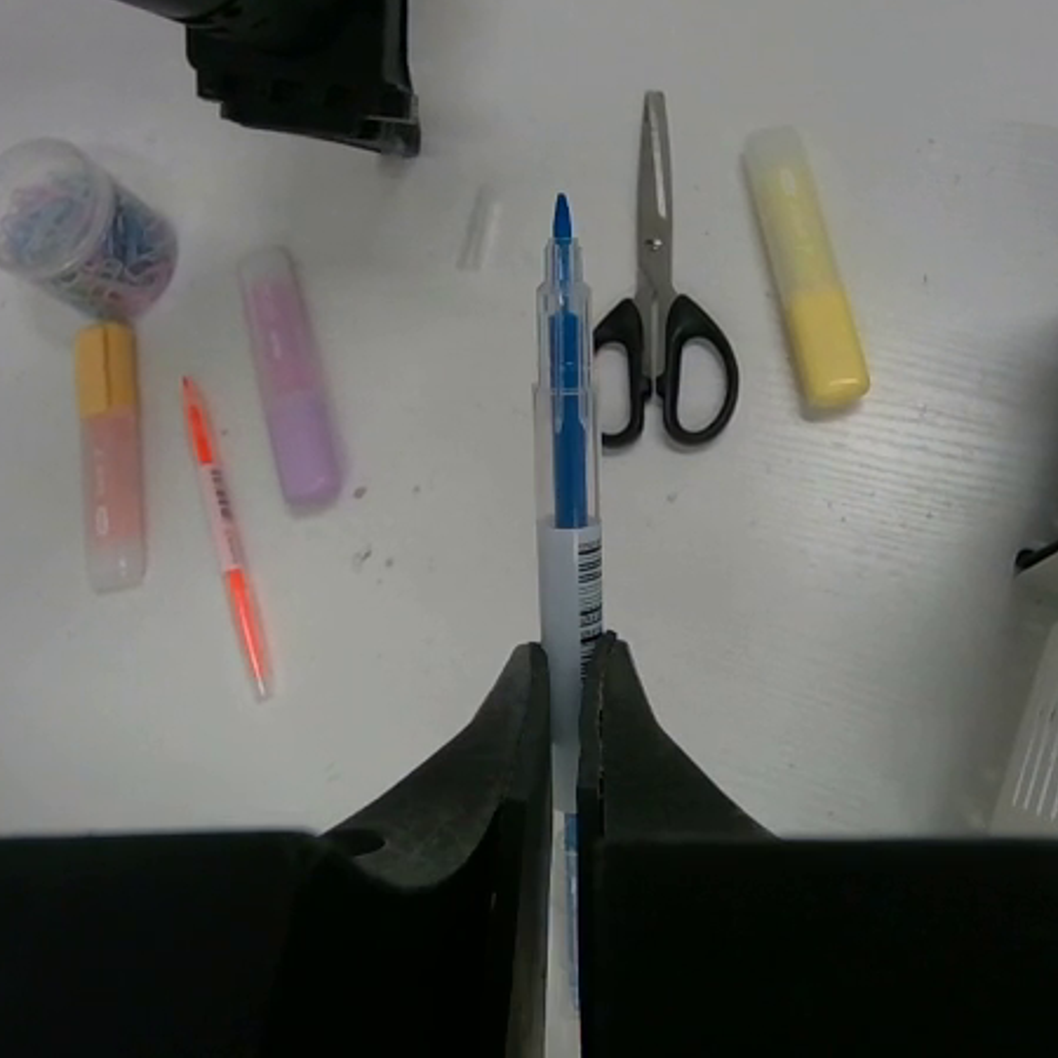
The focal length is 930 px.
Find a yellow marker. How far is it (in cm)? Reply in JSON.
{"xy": [807, 278], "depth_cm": 35.1}
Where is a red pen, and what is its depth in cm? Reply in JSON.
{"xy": [196, 417], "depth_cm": 39.7}
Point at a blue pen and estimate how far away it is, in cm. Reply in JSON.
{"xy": [567, 440], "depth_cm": 13.0}
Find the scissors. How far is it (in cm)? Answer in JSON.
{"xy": [657, 323], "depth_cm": 36.9}
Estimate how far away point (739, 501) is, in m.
0.357
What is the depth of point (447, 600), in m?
0.369
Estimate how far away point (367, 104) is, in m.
0.312
